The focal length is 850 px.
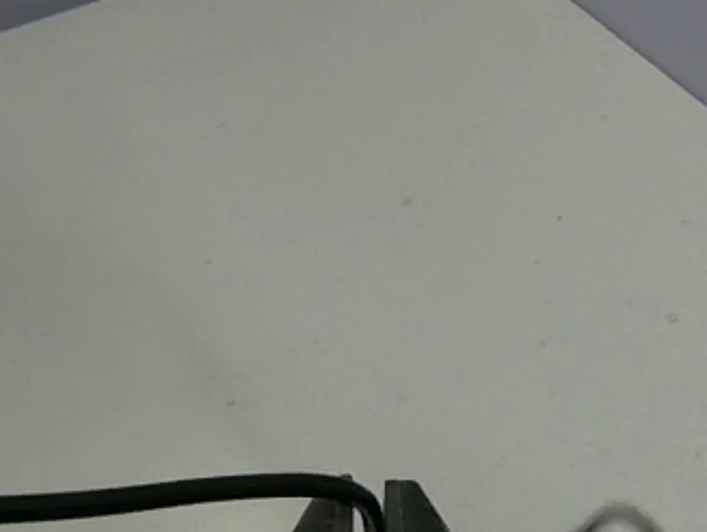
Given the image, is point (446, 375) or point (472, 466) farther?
point (446, 375)

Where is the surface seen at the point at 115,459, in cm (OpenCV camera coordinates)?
(-12.2, 9.9, 43.1)

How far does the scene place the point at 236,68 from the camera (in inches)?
25.07

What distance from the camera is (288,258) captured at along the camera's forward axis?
520 mm

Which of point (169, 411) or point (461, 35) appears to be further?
point (461, 35)

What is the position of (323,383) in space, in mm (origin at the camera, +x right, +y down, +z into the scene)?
(-17, 65, 463)

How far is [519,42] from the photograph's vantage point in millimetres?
664

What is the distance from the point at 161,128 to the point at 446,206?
0.202 metres

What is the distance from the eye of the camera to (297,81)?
0.629 meters

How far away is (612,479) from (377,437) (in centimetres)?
12.5

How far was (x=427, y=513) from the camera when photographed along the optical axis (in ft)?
0.399

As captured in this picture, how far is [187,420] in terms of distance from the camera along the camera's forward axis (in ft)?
1.466

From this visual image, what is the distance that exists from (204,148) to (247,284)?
0.399 ft

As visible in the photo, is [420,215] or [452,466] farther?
[420,215]

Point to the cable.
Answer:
[372, 509]

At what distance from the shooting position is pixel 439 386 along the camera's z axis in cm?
46.3

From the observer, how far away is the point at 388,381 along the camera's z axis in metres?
0.465

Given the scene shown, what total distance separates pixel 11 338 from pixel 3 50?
0.263 metres
